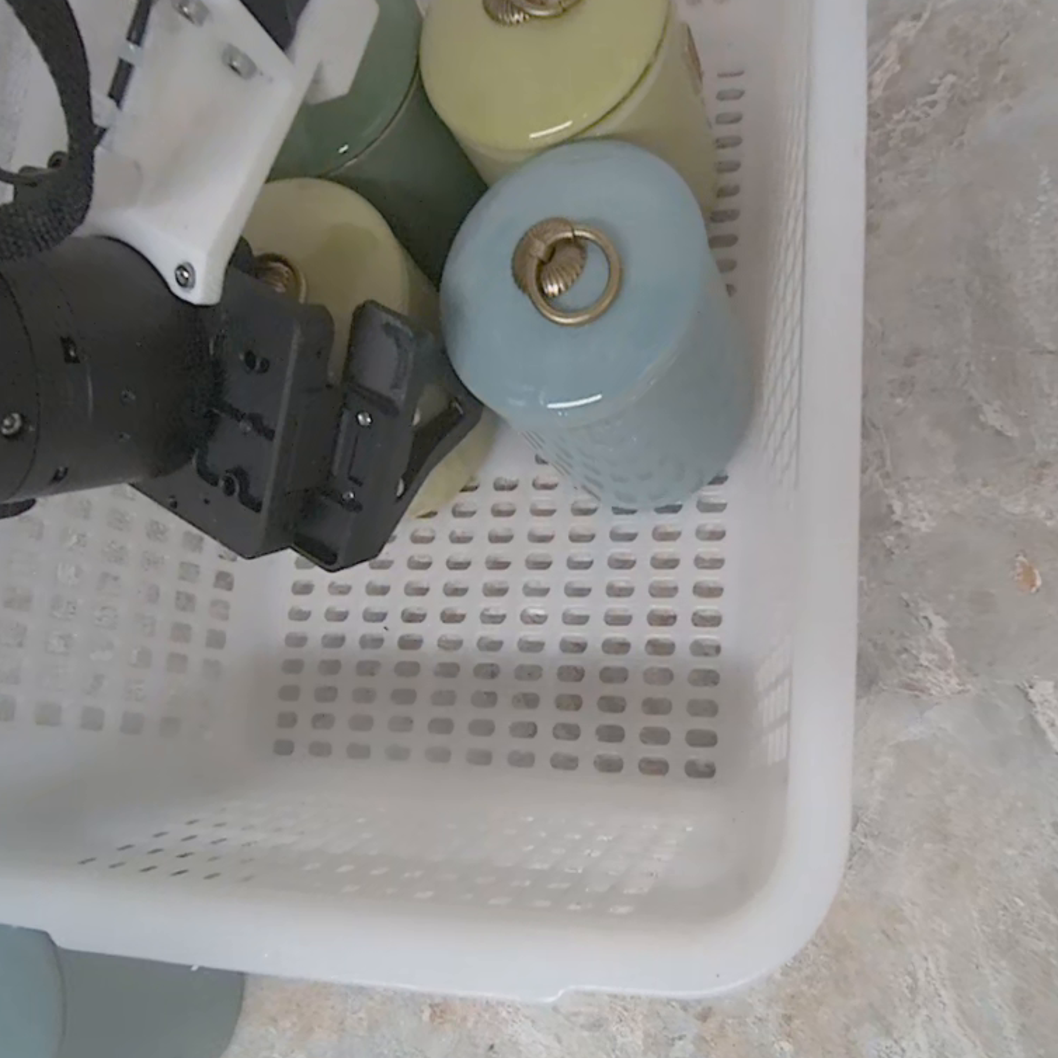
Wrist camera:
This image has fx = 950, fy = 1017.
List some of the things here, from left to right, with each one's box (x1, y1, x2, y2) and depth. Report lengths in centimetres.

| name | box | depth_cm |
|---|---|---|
| yellow jar | [243, 178, 497, 518] | 28.0 |
| light blue jar | [441, 140, 752, 508] | 25.4 |

